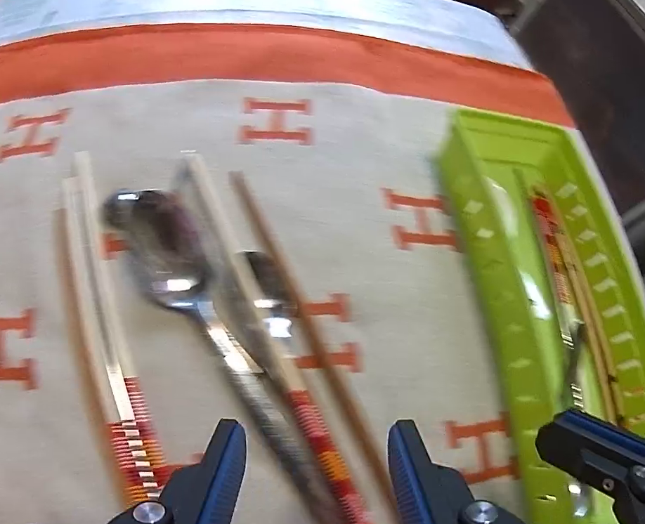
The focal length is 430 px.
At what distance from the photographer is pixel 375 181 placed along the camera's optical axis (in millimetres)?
271

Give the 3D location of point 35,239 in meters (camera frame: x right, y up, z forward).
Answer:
(-0.159, 0.017, 0.204)

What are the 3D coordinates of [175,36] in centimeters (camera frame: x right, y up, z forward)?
(-11.4, 18.1, 29.5)

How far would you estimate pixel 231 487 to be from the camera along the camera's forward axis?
8.9 cm

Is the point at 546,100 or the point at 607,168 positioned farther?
the point at 607,168

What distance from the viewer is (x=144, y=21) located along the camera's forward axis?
0.308 meters

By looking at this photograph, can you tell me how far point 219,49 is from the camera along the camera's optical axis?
0.297 metres

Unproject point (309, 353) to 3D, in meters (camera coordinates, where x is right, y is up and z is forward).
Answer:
(-0.006, -0.045, 0.212)

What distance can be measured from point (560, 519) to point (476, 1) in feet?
3.297

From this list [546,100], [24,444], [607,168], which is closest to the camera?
[24,444]

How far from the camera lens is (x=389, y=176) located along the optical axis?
27.6 centimetres

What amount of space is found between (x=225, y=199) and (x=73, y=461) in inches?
6.33

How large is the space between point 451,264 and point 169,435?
18.6 centimetres

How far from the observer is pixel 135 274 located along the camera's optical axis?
0.209 metres

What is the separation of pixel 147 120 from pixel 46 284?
0.122m

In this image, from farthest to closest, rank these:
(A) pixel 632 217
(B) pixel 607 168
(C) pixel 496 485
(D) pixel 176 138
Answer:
(B) pixel 607 168, (A) pixel 632 217, (D) pixel 176 138, (C) pixel 496 485

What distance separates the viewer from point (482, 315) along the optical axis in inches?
9.77

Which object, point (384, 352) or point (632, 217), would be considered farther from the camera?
point (632, 217)

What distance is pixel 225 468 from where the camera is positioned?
90 millimetres

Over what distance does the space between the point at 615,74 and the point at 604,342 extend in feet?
2.024

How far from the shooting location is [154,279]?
0.196 m

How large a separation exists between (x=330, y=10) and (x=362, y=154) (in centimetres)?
19.3
